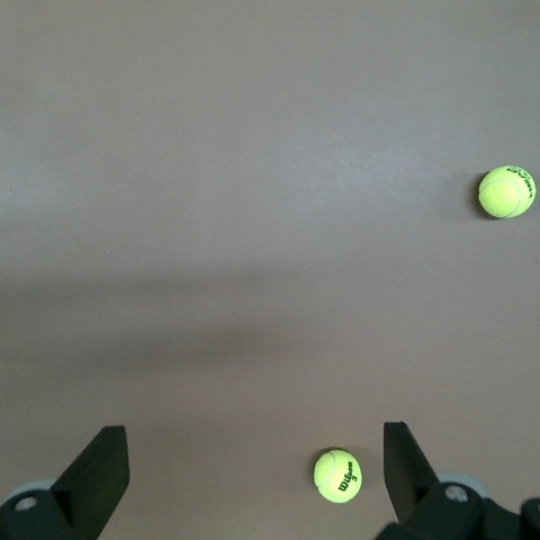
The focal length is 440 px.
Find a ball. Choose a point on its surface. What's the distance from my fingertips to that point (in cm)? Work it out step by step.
Where the fingertips would meet: pixel (256, 430), depth: about 16.4 cm
Ball: pixel (338, 476), depth: about 60.1 cm
Ahead = object depth - fingertip depth = 60.1 - 16.4 = 43.7 cm
Right of the fingertips: about 8.4 cm
Down from the fingertips: about 22.4 cm
Straight-line distance = sqrt(ahead^2 + right^2 + down^2) = sqrt(43.7^2 + 8.4^2 + 22.4^2) = 49.8 cm
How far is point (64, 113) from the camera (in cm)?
59.1
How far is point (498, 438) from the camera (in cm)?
64.1
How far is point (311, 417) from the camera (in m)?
0.643
